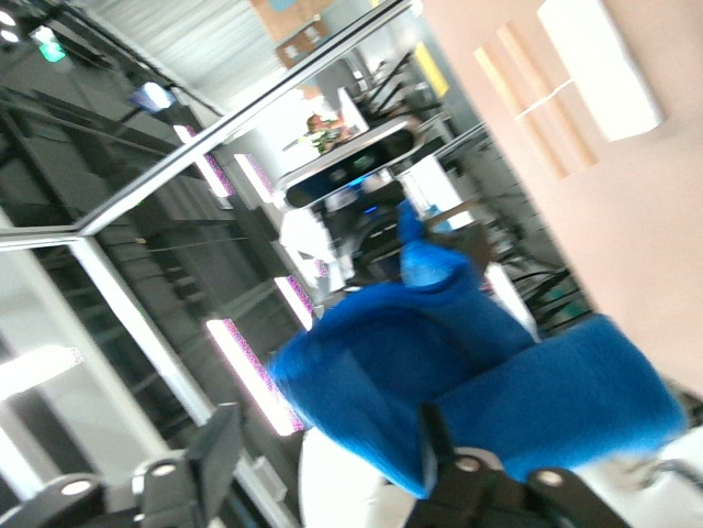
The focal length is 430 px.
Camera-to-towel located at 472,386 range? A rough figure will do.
17 cm
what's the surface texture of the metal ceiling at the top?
ridged, corrugated
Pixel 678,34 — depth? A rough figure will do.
49 cm
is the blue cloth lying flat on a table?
no, it's held up
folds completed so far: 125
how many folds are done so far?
125 folds have been completed so far.
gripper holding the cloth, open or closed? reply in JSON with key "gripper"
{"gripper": "closed"}
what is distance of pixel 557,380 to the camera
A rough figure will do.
16 cm
